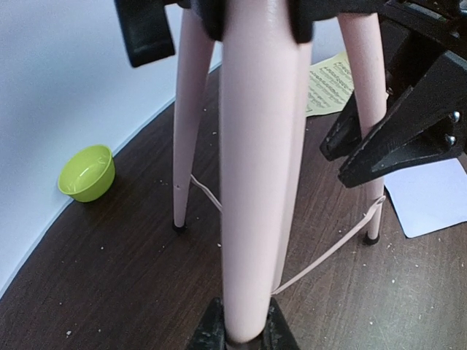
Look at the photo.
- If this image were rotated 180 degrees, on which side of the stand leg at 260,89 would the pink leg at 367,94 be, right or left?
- Left.
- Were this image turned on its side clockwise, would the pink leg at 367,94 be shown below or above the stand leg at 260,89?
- Below.
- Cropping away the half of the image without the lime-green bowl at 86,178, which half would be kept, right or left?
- Left.
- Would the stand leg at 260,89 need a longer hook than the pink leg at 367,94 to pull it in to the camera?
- No.
